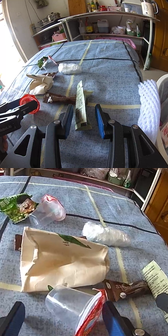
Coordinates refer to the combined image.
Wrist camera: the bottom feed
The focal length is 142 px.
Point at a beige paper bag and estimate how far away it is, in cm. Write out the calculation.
Location: (62, 262)
Edges: (20, 259), (109, 265)
Size in the image = √((109 - 20)² + (265 - 259)²) = 89 px
Physical size ≈ 9.3 cm
Distance = focal length · physical size / size in the image = 142 · 9.3 / 89 = 14.8 cm
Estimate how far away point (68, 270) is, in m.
0.140
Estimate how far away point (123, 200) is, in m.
0.349
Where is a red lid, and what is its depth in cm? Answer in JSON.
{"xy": [91, 318], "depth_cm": 9.9}
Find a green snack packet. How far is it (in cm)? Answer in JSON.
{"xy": [16, 207], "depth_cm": 20.6}
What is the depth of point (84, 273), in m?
0.138
